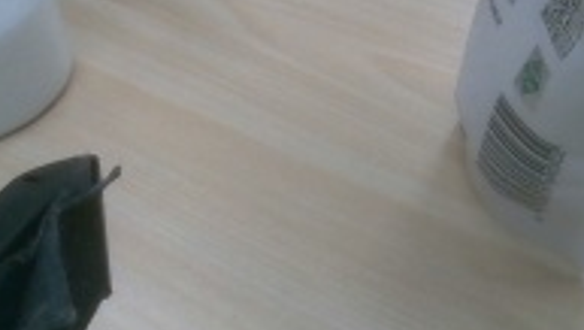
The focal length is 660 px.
Which one is closer to the lens, pixel (446, 189) or pixel (292, 77), in this image?
A. pixel (292, 77) B. pixel (446, 189)
B.
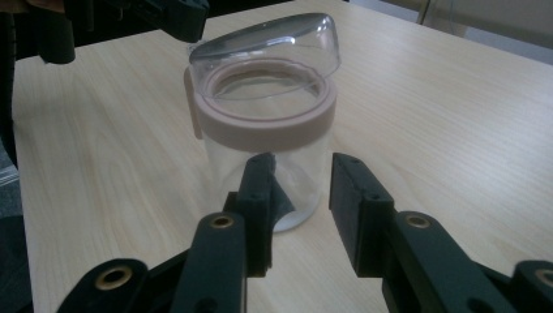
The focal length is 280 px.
Which one is closer to the lens, pixel (519, 172) or pixel (67, 240), in this image?
A. pixel (519, 172) B. pixel (67, 240)
B.
